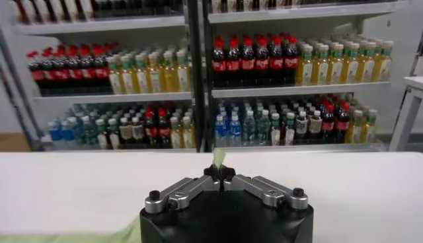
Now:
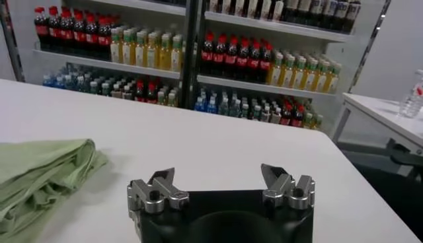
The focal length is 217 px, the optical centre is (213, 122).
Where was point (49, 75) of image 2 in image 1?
[54, 121]
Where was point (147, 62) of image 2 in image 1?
[152, 87]
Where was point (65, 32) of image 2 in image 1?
[60, 72]
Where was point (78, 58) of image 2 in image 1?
[80, 97]
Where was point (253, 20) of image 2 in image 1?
[267, 12]
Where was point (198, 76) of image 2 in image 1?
[213, 91]
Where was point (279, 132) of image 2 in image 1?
[356, 169]
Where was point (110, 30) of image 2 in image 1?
[107, 59]
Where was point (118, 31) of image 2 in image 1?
[115, 59]
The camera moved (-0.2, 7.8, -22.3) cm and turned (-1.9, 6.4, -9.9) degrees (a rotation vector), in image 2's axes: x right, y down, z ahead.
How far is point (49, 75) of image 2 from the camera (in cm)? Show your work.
Same point in image 1: (54, 121)
Lens distortion: small
Corrected for the turn = (54, 121) rotated by (1.9, -6.4, 9.9) degrees = (16, 81)
Shift in x = 16 − 49 = -33 px
Pixels from centre = 16 − 213 = -197 px
Depth = (focal length × move right − pixels from centre × move ahead) ÷ shift = (217 × (-0.2) − (-197) × (-22.3)) ÷ (-33) = (-43.4 − 4393.1) ÷ (-33) = -4436.5 ÷ (-33) = 134.4 cm
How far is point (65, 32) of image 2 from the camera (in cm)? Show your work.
Same point in image 1: (60, 72)
Lens distortion: small
Corrected for the turn = (60, 72) rotated by (1.9, -6.4, 9.9) degrees = (32, 29)
Shift in x = 32 − 65 = -33 px
Pixels from centre = 32 − 213 = -181 px
Depth = (focal length × move right − pixels from centre × move ahead) ÷ shift = (217 × (-0.2) − (-181) × (-22.3)) ÷ (-33) = (-43.4 − 4036.3) ÷ (-33) = -4079.7 ÷ (-33) = 123.6 cm
